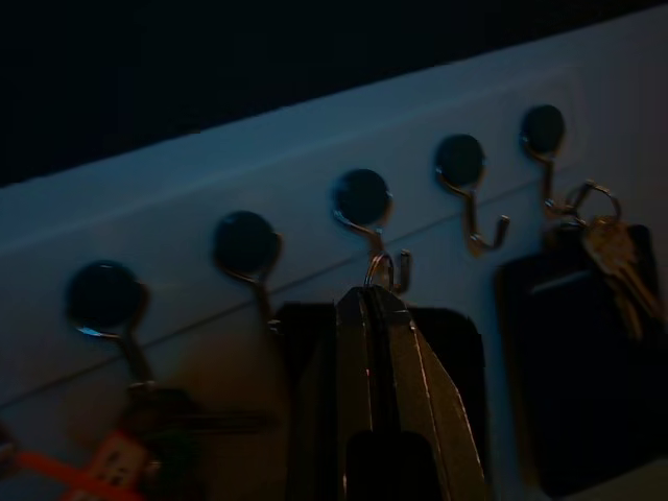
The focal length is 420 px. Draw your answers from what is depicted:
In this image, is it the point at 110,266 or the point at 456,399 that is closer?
the point at 456,399

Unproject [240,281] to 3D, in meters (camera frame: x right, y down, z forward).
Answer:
(-0.028, 0.009, 0.127)

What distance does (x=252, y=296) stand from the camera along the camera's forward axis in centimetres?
12.9

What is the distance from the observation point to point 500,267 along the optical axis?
6.08 inches

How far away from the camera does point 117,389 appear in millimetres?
116

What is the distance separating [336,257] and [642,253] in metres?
0.121

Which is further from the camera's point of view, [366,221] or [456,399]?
[366,221]

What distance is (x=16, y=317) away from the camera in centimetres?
11.0

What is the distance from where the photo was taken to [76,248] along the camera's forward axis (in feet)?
0.375

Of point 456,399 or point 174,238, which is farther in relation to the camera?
point 174,238

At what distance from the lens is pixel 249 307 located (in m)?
0.128

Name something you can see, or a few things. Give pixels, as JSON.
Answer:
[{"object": "small metal key ring", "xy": [382, 268]}]

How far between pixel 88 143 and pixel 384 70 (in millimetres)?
98

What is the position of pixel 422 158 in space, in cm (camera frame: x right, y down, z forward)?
(3.2, -3.3, 14.6)

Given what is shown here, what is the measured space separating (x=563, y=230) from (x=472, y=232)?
0.129ft

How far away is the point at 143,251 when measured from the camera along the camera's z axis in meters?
0.119

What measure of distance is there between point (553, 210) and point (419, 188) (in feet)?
0.194

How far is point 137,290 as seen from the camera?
0.118m
